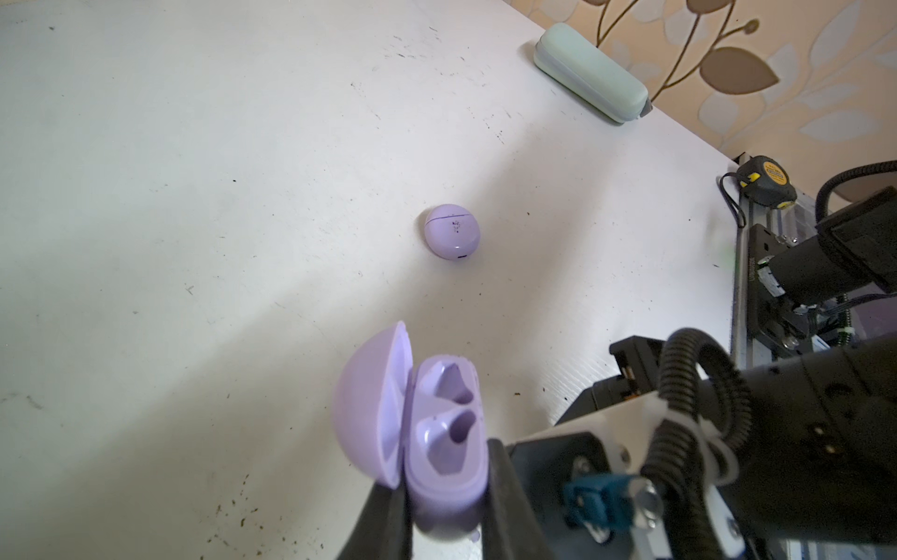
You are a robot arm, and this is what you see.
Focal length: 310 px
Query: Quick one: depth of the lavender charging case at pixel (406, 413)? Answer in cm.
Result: 8.6 centimeters.
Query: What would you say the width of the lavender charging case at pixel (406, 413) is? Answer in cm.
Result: 4.5 centimeters wide.
